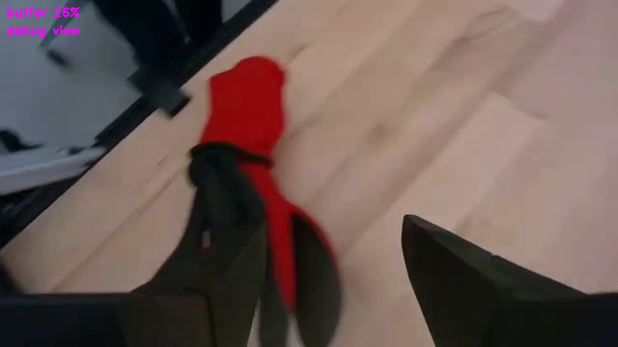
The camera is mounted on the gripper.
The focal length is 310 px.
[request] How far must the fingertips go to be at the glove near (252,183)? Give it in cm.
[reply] About 8.2 cm
